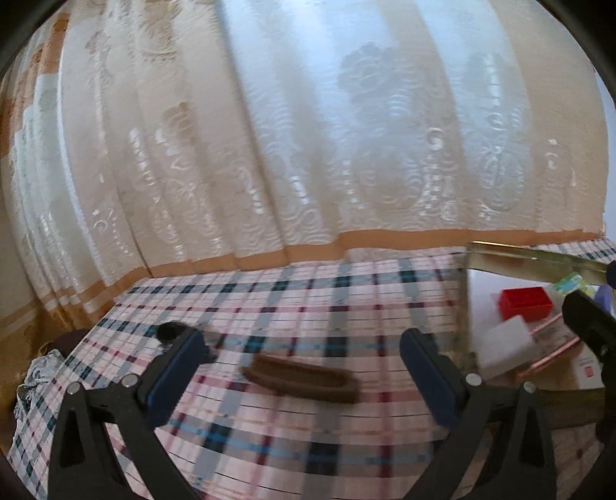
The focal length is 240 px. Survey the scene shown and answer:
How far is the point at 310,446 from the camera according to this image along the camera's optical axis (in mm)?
128

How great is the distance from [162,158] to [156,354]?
0.958 feet

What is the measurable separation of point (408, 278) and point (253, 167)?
24.7 cm

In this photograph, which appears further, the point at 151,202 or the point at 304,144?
the point at 151,202

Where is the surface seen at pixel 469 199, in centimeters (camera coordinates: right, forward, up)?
(24.2, 26.7, 9.2)

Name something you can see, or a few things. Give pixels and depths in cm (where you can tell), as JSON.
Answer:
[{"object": "brown brush", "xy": [304, 379], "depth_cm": 16.8}, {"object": "plaid cloth", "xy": [293, 300], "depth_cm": 28.7}, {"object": "checked counter", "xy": [347, 292], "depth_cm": 27.8}, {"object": "long cream lace curtain", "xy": [293, 146]}]

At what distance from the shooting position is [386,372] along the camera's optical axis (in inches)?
6.75

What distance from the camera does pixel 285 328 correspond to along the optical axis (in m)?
0.246

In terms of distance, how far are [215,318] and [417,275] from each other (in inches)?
10.39

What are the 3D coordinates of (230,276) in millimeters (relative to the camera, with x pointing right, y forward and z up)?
(-117, 380, -22)

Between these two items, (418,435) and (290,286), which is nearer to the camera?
(418,435)

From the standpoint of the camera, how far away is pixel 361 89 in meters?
0.237

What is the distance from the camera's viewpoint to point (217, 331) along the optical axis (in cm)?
25.8

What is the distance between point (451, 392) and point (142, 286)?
1.747 ft

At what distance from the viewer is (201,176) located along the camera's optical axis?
1.050ft

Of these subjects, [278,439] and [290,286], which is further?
[290,286]

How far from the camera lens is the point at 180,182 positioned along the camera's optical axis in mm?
324

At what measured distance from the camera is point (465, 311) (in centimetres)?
15.1
